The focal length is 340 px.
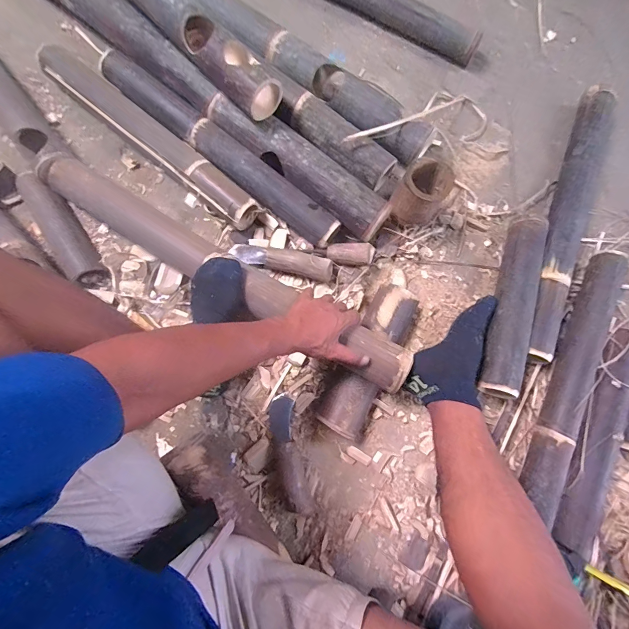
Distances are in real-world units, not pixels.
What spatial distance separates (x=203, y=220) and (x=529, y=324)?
64.0 cm

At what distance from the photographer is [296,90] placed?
642 millimetres

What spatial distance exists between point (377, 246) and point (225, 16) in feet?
1.838

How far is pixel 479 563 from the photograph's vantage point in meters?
0.365

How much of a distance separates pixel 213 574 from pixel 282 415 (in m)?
0.262

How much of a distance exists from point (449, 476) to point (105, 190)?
0.743 meters

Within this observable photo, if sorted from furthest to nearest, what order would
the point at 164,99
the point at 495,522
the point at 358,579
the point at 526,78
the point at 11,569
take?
1. the point at 526,78
2. the point at 164,99
3. the point at 358,579
4. the point at 495,522
5. the point at 11,569

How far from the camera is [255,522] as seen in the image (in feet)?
1.716

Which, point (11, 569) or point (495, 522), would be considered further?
point (495, 522)

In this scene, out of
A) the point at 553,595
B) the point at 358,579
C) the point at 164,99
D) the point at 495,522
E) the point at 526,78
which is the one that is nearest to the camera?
the point at 553,595

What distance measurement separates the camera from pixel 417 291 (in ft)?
2.191

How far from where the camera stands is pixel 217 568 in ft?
1.230

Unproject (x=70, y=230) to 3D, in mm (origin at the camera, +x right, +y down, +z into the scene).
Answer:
(-473, -163, 653)

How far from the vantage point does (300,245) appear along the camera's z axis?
665mm

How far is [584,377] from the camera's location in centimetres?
58.2

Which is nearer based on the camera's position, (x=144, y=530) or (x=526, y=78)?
(x=144, y=530)

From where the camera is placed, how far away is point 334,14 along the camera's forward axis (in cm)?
78.8

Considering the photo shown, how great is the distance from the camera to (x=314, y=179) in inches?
24.42

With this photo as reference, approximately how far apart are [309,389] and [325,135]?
0.482 metres

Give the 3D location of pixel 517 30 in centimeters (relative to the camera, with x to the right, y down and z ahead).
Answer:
(47.9, -66.7, 79.0)

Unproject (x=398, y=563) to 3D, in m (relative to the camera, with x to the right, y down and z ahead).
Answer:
(0.142, 0.420, 0.568)

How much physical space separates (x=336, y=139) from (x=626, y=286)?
2.116 ft

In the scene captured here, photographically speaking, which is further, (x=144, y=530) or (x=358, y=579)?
(x=358, y=579)
